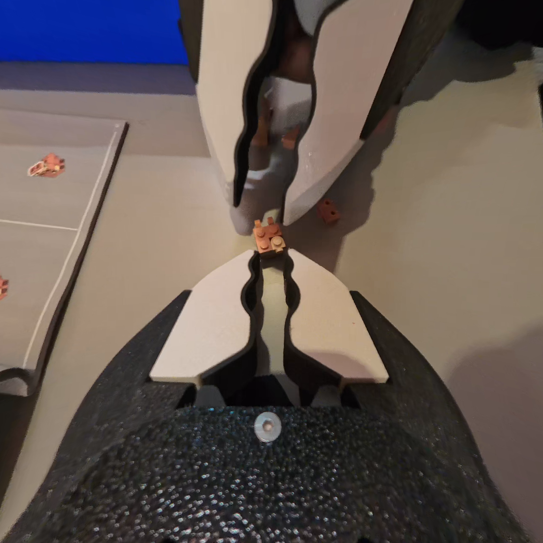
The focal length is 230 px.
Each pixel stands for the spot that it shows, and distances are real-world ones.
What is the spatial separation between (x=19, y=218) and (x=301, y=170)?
0.648 feet

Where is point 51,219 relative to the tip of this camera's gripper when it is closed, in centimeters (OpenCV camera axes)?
(-15.2, -2.5, 1.6)

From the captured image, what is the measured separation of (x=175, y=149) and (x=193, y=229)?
0.229 ft

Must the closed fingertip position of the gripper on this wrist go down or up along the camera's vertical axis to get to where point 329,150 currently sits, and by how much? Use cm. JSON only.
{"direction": "up", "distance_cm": 4.1}

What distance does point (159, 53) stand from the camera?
18.8cm

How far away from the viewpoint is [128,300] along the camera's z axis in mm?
147

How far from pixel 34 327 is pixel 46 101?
0.611 ft

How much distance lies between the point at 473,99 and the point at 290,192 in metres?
0.199

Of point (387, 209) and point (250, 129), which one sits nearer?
point (250, 129)

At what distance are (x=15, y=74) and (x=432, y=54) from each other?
359 mm

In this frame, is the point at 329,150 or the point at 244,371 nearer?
the point at 244,371

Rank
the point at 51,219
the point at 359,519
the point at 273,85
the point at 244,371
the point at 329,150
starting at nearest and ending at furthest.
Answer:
the point at 359,519, the point at 244,371, the point at 329,150, the point at 51,219, the point at 273,85

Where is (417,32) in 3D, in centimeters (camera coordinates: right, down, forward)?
(4.7, -7.7, 7.3)

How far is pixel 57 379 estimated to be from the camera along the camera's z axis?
13.5 centimetres

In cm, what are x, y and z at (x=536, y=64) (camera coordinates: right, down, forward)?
(22.4, -17.6, 19.3)

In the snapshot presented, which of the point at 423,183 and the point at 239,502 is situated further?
the point at 423,183

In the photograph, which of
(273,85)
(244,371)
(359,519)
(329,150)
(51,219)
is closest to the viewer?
(359,519)

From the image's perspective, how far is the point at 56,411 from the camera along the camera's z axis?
0.131 metres

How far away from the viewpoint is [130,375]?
6.3cm

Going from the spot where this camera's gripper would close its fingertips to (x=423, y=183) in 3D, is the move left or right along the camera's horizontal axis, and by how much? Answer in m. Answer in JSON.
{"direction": "right", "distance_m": 0.112}

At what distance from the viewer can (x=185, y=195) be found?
0.166m

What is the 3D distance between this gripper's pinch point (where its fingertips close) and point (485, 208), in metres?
0.157

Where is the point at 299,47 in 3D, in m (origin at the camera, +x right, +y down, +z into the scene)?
(0.013, -0.106, 0.107)

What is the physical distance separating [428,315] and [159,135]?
9.15 inches

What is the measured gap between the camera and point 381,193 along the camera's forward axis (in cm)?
16.5

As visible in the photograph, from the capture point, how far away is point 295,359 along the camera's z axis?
0.069 m

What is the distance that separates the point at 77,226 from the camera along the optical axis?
0.157m
